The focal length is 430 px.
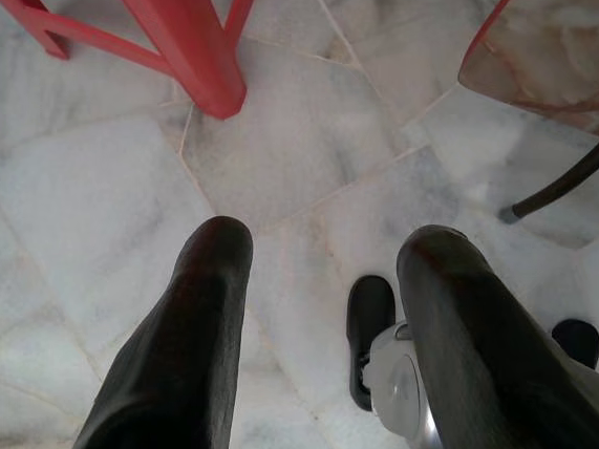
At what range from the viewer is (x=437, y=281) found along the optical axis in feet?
0.265

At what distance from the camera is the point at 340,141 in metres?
0.663

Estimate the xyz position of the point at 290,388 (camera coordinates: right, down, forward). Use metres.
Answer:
(-0.015, 0.251, 0.643)

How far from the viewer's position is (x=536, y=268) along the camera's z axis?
2.103ft

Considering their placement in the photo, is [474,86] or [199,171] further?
[199,171]

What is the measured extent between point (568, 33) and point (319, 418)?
0.571m

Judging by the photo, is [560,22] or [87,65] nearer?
[560,22]

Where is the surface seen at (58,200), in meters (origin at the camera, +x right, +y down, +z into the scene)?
(-0.390, -0.038, 0.676)

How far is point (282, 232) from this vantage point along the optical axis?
658 millimetres

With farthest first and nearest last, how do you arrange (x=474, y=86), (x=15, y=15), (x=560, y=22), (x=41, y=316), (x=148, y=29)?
(x=41, y=316) → (x=15, y=15) → (x=148, y=29) → (x=474, y=86) → (x=560, y=22)

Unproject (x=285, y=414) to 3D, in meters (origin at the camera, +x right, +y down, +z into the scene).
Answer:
(-0.021, 0.291, 0.641)

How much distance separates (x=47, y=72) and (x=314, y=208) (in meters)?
0.490

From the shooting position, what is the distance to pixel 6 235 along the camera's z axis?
2.223 ft

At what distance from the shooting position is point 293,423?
64.0cm

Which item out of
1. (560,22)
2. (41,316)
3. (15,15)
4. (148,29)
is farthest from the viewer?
(41,316)

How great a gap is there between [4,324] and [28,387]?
4.26 inches

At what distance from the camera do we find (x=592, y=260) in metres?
0.637

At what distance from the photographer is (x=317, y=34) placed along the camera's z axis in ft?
2.212

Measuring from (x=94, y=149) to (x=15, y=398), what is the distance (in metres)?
0.418

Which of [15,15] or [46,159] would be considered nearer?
[15,15]

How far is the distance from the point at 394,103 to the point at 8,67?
63.2 cm

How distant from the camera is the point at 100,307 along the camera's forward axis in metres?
0.664

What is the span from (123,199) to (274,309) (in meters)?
0.297
